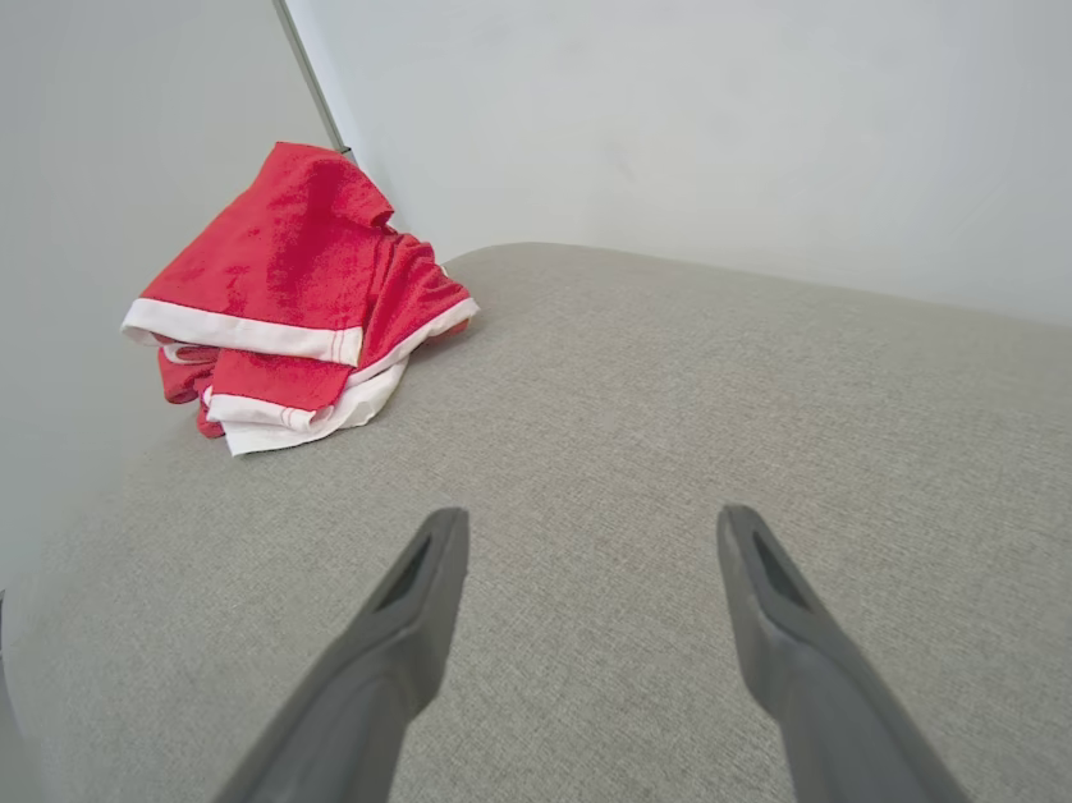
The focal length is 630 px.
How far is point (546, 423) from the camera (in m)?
0.318
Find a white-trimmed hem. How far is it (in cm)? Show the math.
Position in the image: (201, 327)
Endpoints: (125, 318), (360, 349)
Size in the image = √((360 - 125)² + (349 - 318)²) = 237 px
Actual size ≈ 14.5 cm
Depth = focal length · actual size / size in the image = 630 · 14.5 / 237 = 38.5 cm
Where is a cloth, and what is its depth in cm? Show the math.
Position in the image: (287, 315)
Endpoints: (199, 405), (392, 213)
Size in the image = √((392 - 199)² + (405 - 213)²) = 272 px
Actual size ≈ 17.3 cm
Depth = focal length · actual size / size in the image = 630 · 17.3 / 272 = 40.1 cm
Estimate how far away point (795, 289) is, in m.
0.404
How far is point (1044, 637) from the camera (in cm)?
18.7
